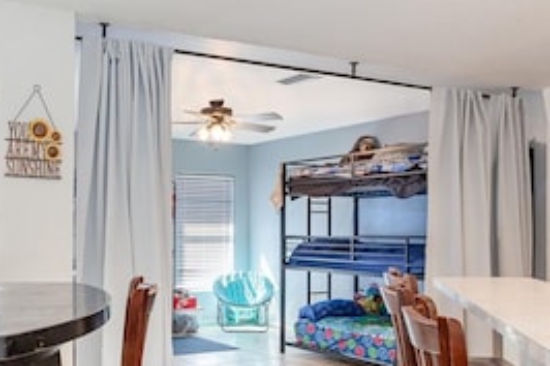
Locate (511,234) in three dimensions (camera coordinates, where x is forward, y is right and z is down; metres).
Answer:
(5.88, 1.81, 0.43)

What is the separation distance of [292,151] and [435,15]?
488cm

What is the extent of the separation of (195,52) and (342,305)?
348 cm

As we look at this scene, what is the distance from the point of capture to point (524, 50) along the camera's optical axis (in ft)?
15.9

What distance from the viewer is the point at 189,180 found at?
8.97 metres

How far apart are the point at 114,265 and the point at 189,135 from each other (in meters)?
4.60

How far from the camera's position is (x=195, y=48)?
4371 millimetres

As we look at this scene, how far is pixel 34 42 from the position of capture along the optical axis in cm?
346

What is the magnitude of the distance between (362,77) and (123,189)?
231cm

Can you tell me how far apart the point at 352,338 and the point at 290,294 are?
2.46 meters

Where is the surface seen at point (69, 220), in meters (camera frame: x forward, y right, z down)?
(3.55, -1.12, 0.20)

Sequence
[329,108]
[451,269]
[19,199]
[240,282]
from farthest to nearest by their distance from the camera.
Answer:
[240,282] → [329,108] → [451,269] → [19,199]

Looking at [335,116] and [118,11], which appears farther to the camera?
[335,116]

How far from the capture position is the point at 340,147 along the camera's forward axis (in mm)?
8259

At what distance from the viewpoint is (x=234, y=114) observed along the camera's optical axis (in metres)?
7.20

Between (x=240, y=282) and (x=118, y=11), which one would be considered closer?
(x=118, y=11)

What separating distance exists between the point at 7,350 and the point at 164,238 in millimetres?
2679

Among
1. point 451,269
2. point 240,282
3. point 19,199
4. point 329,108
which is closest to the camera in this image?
point 19,199

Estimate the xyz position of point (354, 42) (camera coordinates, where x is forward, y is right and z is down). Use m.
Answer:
(4.46, 0.46, -0.86)

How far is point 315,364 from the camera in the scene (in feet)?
21.1

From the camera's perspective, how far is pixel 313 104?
6.87 meters

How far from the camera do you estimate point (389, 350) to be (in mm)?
5929

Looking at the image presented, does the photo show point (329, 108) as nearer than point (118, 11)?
No
